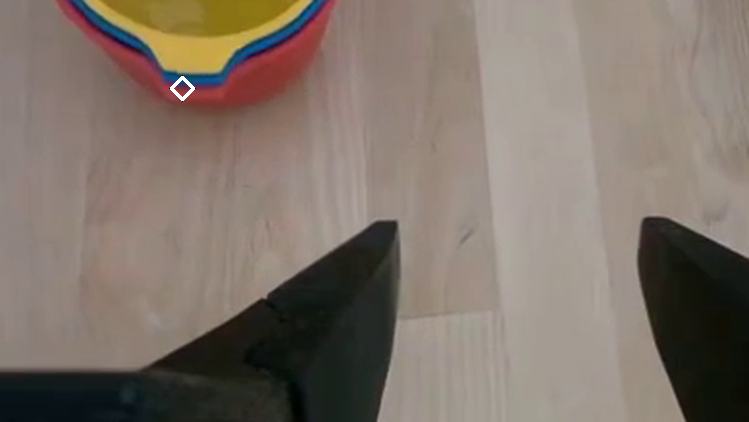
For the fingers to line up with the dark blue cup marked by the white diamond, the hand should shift 9 cm left.
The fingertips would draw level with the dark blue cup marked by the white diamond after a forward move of 7 cm.
